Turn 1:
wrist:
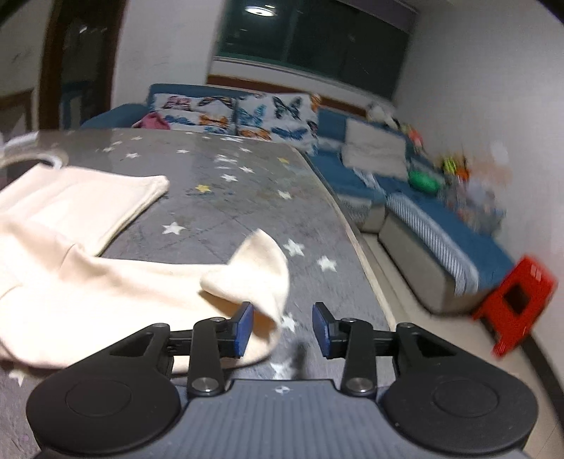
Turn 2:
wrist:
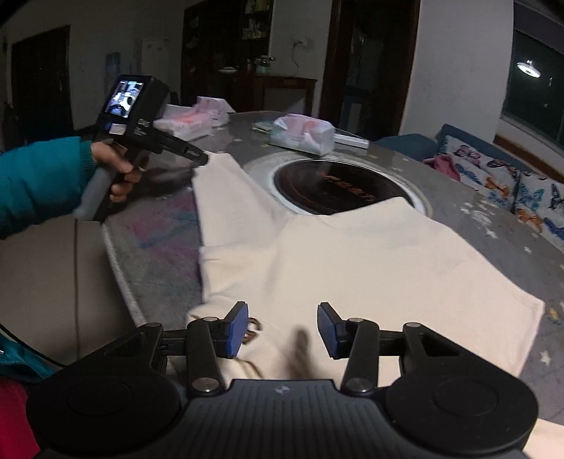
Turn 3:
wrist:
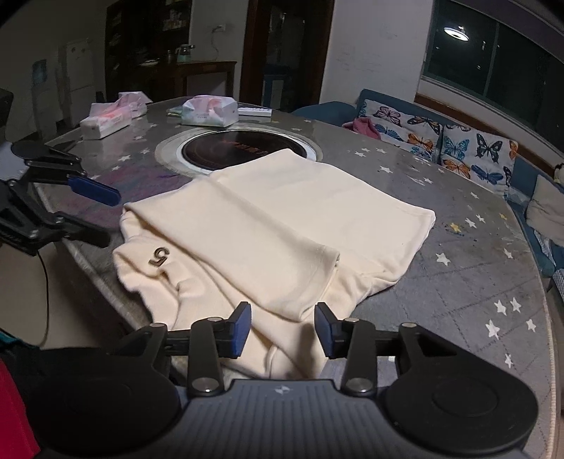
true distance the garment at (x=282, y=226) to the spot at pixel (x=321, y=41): 2.18 m
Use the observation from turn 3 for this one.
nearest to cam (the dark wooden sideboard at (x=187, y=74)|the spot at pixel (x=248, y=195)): the spot at pixel (x=248, y=195)
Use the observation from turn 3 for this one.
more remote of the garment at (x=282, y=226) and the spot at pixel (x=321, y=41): the spot at pixel (x=321, y=41)
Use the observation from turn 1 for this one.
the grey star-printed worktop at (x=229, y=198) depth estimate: 0.32 m
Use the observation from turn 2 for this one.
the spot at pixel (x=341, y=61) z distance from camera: 2.03 m
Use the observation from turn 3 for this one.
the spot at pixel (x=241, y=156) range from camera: 0.43 m
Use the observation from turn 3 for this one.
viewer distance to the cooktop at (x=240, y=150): 0.46 m
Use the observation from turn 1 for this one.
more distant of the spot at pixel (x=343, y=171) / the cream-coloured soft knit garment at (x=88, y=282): the spot at pixel (x=343, y=171)
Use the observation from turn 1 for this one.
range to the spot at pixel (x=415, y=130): 2.12 m
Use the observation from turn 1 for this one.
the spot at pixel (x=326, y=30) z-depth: 2.02 m
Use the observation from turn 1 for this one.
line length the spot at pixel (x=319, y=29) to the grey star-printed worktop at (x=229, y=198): 2.77 m
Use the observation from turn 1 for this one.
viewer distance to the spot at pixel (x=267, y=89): 1.97 m
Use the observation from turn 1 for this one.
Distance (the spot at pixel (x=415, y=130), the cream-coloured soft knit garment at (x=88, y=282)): 2.67 m
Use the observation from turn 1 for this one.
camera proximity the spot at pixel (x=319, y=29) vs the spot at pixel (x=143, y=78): the spot at pixel (x=143, y=78)
